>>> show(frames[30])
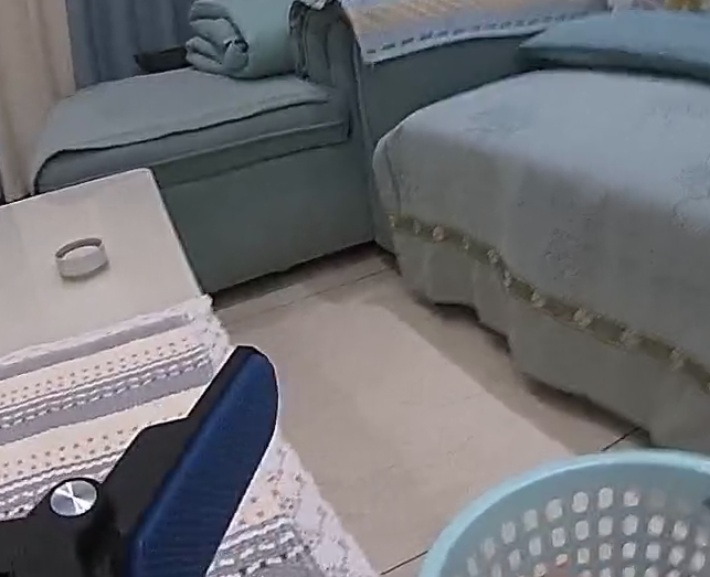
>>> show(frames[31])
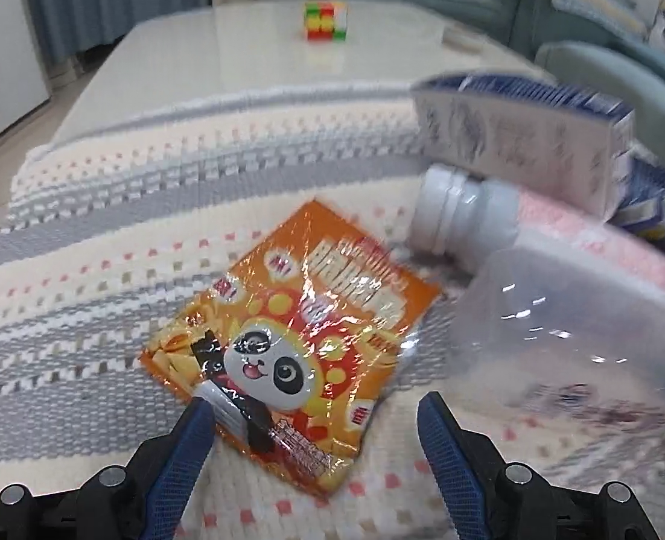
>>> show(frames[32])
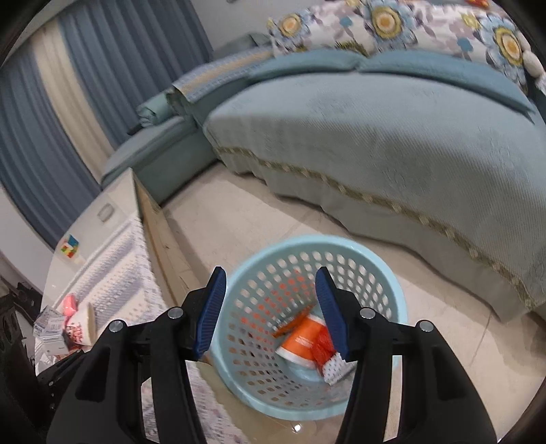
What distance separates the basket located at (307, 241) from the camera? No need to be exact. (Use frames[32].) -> 0.3 m
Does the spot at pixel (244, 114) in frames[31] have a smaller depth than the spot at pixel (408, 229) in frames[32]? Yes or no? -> Yes
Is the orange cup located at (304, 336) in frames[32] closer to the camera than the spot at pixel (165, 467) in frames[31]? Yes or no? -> No
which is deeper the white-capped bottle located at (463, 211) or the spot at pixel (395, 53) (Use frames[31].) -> The spot at pixel (395, 53)
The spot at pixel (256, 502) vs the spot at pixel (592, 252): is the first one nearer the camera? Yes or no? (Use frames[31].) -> Yes
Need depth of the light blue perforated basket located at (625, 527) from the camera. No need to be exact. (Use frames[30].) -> 0.5 m
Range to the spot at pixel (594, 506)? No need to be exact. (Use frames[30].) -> 0.5 m
